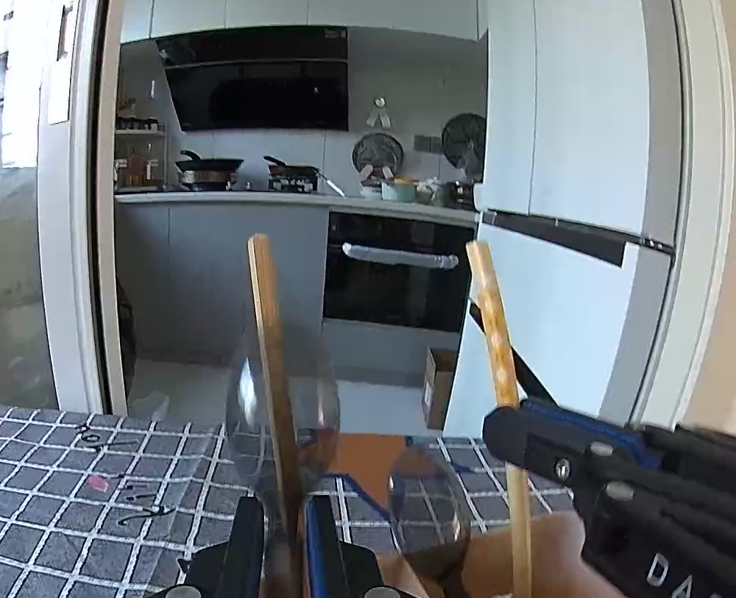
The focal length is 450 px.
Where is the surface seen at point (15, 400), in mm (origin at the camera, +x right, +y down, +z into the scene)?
(-527, 130, 520)

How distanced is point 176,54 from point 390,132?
1129 mm

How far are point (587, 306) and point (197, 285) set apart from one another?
1.64 metres

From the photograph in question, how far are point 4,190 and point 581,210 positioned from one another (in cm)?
80.8

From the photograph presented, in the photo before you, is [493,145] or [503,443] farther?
[493,145]

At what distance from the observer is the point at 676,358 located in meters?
0.40

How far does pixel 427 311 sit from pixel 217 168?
1.14 m

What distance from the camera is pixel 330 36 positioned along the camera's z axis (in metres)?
1.80

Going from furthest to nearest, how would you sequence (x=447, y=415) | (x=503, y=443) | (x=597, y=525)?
(x=447, y=415)
(x=503, y=443)
(x=597, y=525)

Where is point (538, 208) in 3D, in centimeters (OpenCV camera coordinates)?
(34.4, -19.2, 86.2)

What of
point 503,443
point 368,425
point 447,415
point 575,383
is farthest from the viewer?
point 368,425

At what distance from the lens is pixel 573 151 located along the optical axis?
2.257 ft

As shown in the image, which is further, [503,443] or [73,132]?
[73,132]

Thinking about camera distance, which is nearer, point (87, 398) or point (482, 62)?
point (87, 398)

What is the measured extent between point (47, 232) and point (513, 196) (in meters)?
0.95

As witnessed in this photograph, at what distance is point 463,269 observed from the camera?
187.5cm

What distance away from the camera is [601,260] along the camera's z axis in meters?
0.59

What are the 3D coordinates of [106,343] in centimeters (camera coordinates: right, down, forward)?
(-30.1, 4.2, 46.3)

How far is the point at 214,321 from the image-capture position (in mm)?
1913

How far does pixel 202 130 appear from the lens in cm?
220.2

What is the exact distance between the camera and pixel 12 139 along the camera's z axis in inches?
15.41

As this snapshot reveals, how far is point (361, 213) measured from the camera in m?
1.82

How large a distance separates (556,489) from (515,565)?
0.31 m
